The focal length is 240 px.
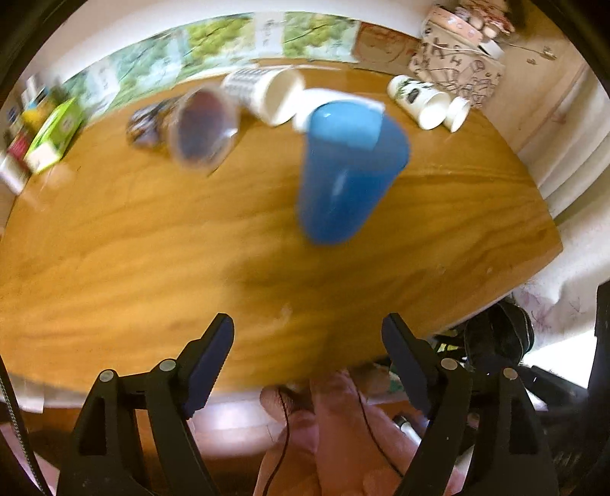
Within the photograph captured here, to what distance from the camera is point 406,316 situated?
0.183 meters

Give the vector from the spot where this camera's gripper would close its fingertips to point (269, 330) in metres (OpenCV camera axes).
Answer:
(-0.026, 0.022, 0.037)

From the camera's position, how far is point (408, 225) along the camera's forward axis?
0.217 m

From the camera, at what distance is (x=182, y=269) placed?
0.576ft

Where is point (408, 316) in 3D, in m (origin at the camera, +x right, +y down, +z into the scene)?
(0.089, 0.053, 0.183)

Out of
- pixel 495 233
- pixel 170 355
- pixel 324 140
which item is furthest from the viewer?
pixel 495 233

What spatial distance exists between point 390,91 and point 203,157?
0.304 metres

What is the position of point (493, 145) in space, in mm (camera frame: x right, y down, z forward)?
(393, -229, 332)

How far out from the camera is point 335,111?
12.1 cm

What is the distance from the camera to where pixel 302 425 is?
56.2cm

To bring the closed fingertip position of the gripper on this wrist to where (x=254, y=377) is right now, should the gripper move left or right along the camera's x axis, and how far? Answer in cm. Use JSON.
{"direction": "left", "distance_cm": 3.7}

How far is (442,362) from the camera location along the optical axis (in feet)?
0.229

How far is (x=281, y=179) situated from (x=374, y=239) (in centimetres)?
10.5

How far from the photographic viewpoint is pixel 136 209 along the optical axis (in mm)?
190

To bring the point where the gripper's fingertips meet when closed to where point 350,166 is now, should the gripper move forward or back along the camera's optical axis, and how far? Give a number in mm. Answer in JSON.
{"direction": "back", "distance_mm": 23}

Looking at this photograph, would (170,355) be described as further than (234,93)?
No

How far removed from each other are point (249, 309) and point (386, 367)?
2.082 ft

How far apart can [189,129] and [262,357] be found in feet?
0.699

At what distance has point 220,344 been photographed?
0.094m

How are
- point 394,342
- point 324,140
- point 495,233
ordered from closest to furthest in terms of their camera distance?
point 394,342
point 324,140
point 495,233

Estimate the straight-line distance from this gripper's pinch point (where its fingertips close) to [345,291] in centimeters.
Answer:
6.3

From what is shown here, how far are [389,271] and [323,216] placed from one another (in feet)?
0.281

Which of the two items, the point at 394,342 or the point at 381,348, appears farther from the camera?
the point at 381,348

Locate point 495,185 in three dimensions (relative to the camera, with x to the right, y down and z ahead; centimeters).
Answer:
(30.9, -11.3, 27.6)

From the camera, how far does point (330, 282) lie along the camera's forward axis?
0.187 meters

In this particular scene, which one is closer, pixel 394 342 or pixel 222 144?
pixel 394 342

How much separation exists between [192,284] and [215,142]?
149mm
